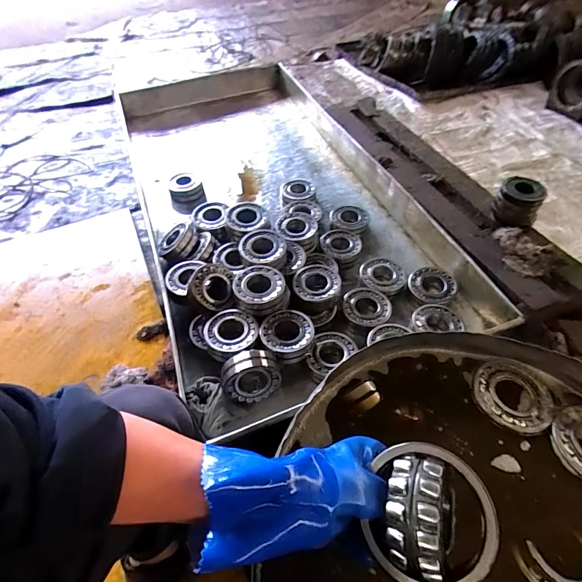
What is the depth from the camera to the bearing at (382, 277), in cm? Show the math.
Edge pixels: (360, 266), (405, 285)
Real size across the view: about 12.2 cm
Size in the image = sqrt((405 - 360)^2 + (285 - 266)^2) = 49 px
Focal length: about 350 px
Depth = focal length * real size / size in the image = 350 * 12.2 / 49 = 87.1 cm
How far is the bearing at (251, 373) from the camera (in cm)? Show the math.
Edge pixels: (220, 376), (281, 376)
Real size across the view: about 11.8 cm
Size in the image = 281 - 220 = 61 px
Depth = focal length * real size / size in the image = 350 * 11.8 / 61 = 67.7 cm
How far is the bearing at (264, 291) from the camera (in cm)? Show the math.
Edge pixels: (233, 291), (289, 291)
Real size across the view: about 12.3 cm
Size in the image = 289 - 233 = 56 px
Depth = focal length * real size / size in the image = 350 * 12.3 / 56 = 76.9 cm
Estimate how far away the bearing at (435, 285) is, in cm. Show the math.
Edge pixels: (407, 285), (457, 285)
Real size across the view: about 12.0 cm
Size in the image = 457 - 407 = 50 px
Depth = focal length * real size / size in the image = 350 * 12.0 / 50 = 84.0 cm
